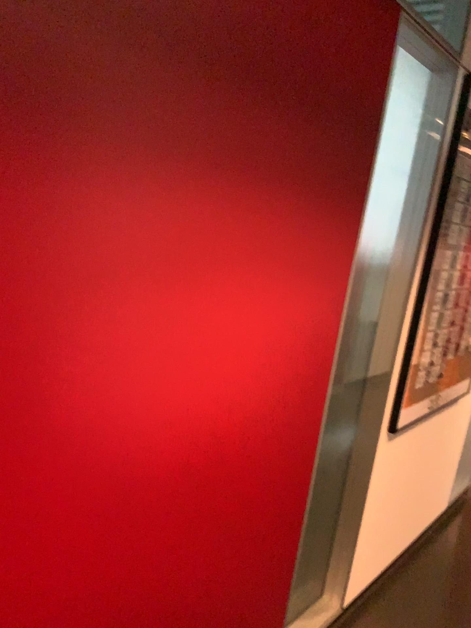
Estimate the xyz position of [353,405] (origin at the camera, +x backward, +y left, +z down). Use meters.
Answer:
(-1.99, -0.45, 0.37)

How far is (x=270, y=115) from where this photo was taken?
108 centimetres

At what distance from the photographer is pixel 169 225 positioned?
0.94 m

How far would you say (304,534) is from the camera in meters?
2.13

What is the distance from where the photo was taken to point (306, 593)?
2148mm

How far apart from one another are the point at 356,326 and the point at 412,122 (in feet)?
2.46

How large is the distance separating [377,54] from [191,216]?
754 mm

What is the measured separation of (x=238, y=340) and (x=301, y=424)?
46 centimetres

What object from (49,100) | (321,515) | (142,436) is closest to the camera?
(49,100)

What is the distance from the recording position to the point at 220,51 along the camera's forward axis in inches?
36.9

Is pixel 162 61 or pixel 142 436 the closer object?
pixel 162 61

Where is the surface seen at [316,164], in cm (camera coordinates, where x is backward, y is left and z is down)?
(-126, -20, -34)

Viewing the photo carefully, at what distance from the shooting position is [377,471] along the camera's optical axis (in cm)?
211

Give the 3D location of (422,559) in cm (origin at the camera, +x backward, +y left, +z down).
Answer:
(-267, -95, 129)

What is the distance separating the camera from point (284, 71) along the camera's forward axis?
3.55ft

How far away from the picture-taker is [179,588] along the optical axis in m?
1.23

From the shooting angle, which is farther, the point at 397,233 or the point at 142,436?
the point at 397,233

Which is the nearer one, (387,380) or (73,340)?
(73,340)

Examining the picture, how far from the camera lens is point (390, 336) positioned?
1904 mm

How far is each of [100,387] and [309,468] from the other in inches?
35.2

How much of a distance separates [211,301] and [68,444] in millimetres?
388

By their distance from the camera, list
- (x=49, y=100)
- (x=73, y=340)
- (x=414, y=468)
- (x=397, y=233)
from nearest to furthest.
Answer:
(x=49, y=100) → (x=73, y=340) → (x=397, y=233) → (x=414, y=468)

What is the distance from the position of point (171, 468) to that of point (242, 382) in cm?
25
